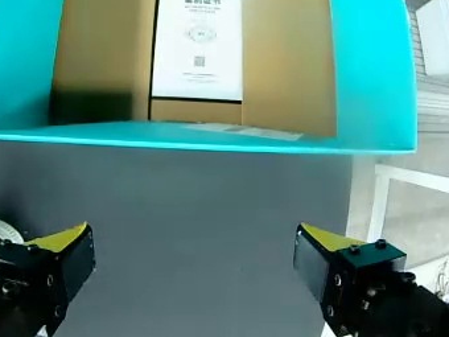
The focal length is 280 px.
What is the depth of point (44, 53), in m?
0.310
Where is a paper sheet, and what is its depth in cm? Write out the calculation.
Pixel: (198, 37)
Endpoints: (155, 39), (240, 43)
Apparent span = sqrt((240 - 155)**2 + (43 - 39)**2) = 85 px
Real span ~ 11.1 cm
Distance from the camera = focal length * real span / apparent span = 280 * 11.1 / 85 = 36.6 cm
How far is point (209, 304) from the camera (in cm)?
35.4
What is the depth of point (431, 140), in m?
1.019
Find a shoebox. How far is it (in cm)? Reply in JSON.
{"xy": [361, 17], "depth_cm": 27.4}
